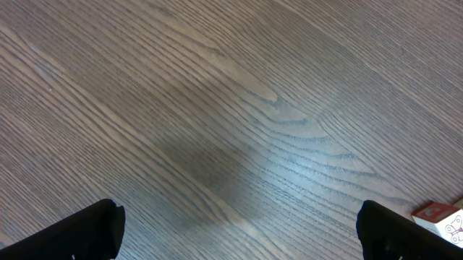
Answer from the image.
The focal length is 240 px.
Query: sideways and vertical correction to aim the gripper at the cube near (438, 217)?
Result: 198 millimetres right, 102 millimetres down
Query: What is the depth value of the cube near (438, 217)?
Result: About 224 millimetres
